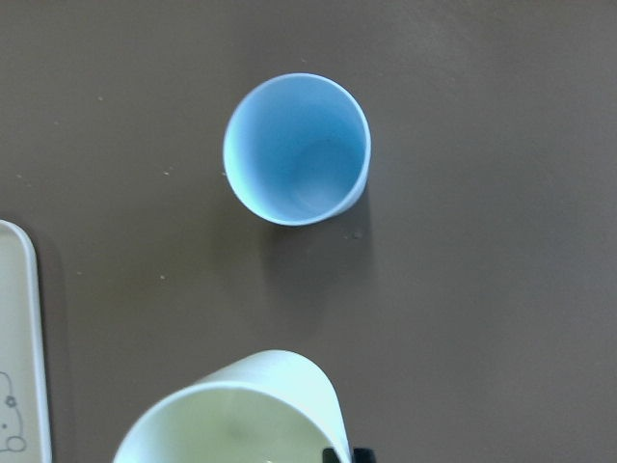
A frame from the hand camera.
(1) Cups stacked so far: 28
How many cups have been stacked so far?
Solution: 28 cups
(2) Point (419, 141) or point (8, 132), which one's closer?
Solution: point (419, 141)
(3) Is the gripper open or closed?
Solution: It can't be clearly told, because only small dark tips show at the bottom edge of the photo.
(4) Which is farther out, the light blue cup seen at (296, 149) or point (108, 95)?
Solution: point (108, 95)
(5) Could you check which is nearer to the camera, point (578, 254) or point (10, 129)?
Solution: point (578, 254)
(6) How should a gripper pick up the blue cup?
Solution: Grip it gently by its sides or rim so that it doesn't tip over or get squashed.
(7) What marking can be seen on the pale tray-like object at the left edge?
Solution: It has a small line drawing of a cartoon animal character in its lower part.
